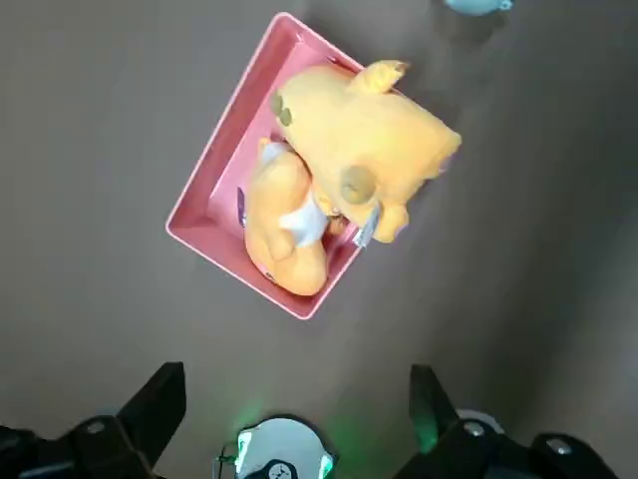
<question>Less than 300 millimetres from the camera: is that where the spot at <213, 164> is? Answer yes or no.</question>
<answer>No</answer>
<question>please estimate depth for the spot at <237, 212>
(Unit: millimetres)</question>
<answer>It's roughly 625 millimetres from the lens.</answer>
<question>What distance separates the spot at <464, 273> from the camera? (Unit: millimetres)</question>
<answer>607 millimetres from the camera.</answer>
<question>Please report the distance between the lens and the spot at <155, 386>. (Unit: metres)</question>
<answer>Its depth is about 0.120 metres.</answer>
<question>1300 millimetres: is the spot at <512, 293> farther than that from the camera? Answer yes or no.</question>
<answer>No</answer>
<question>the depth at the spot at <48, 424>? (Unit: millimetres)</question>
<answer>Somewhere near 800 millimetres.</answer>
